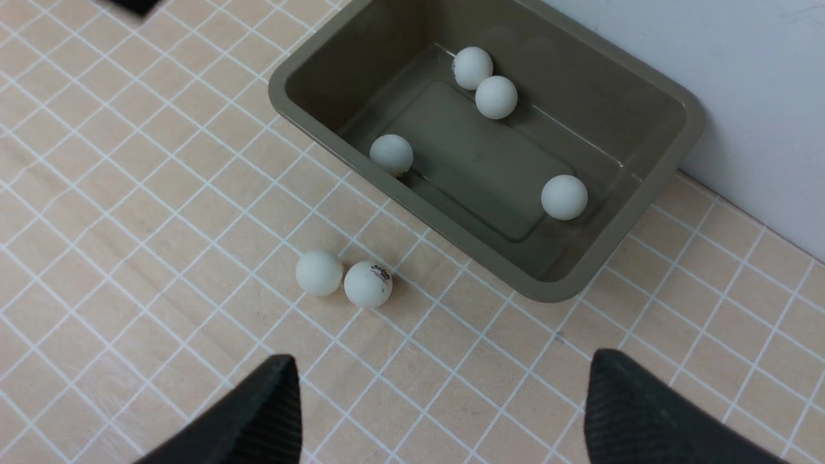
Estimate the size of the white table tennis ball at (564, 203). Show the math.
Actual span: about 4.0 cm
Opposite edges: (564, 174), (564, 220)
Span in pixels = 220 - 174 = 46 px
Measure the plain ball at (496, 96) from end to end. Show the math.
Actual span: about 4.0 cm
Opposite edges: (496, 76), (496, 119)
Span in pixels = 119 - 76 = 43 px
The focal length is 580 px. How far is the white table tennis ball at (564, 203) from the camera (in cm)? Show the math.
Distance = focal length * actual span / span in pixels = 580 * 4.0 / 46 = 50.4 cm
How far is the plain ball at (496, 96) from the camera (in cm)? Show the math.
Distance = focal length * actual span / span in pixels = 580 * 4.0 / 43 = 54.0 cm
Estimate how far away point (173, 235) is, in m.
0.528
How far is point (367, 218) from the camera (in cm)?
53.7
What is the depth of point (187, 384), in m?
0.477
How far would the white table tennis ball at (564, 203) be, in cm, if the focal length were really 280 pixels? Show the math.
Distance = focal length * actual span / span in pixels = 280 * 4.0 / 46 = 24.3 cm
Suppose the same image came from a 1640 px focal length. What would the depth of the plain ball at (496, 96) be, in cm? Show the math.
Distance = focal length * actual span / span in pixels = 1640 * 4.0 / 43 = 152.6 cm
